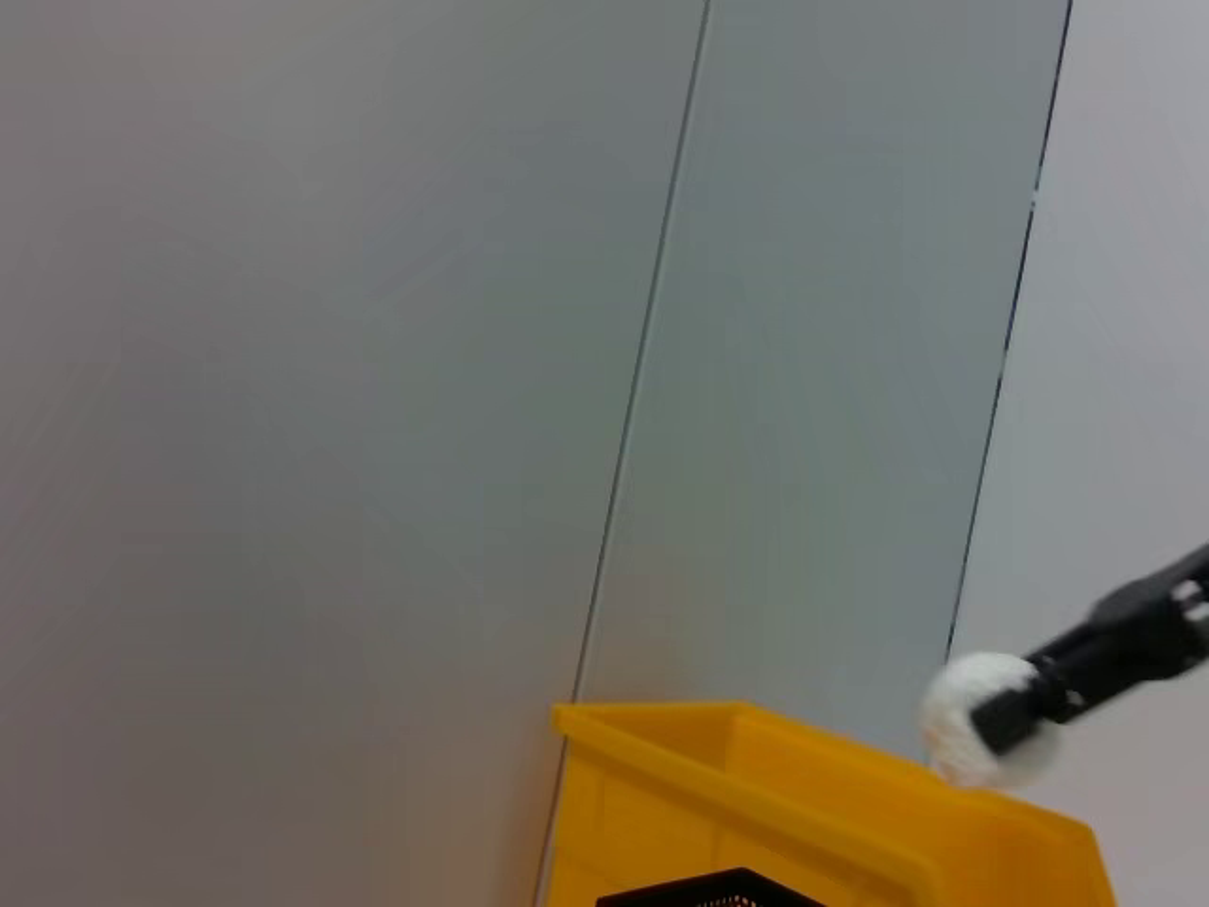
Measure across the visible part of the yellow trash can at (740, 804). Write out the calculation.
Physical size ≈ 20.1 cm
Edges: (560, 804), (1030, 804)
Apparent size = 1030 - 560 = 470 px
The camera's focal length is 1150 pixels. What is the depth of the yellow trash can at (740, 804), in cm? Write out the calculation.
Depth = focal length * physical size / apparent size = 1150 * 20.1 / 470 = 49.2 cm
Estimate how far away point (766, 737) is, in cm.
58.1
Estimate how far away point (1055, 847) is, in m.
0.479
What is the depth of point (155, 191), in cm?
36.5
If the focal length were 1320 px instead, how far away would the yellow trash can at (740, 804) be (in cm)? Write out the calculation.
Depth = focal length * physical size / apparent size = 1320 * 20.1 / 470 = 56.5 cm
